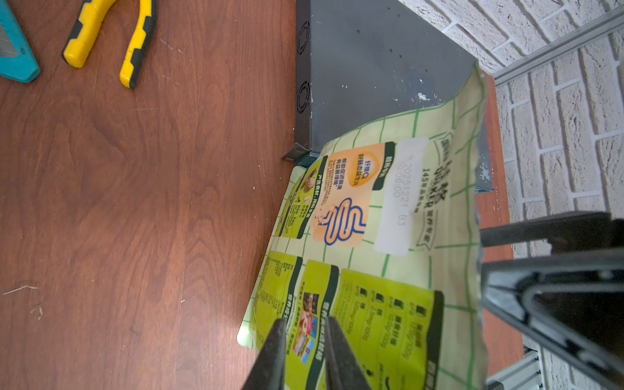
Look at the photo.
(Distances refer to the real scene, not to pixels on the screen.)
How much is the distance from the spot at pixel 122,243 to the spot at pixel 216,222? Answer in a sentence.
In the real scene, the spot at pixel 122,243 and the spot at pixel 216,222 are separated by 8 cm, point to point.
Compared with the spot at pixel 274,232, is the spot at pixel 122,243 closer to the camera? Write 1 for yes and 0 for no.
1
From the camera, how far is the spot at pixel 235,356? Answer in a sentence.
From where the picture was taken, the spot at pixel 235,356 is about 23 cm away.
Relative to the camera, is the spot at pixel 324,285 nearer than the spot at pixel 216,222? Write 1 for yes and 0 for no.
1
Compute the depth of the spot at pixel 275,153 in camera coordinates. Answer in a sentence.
From where the picture was taken, the spot at pixel 275,153 is about 28 cm away.
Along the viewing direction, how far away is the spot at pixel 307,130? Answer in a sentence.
The camera depth at the spot at pixel 307,130 is 26 cm.
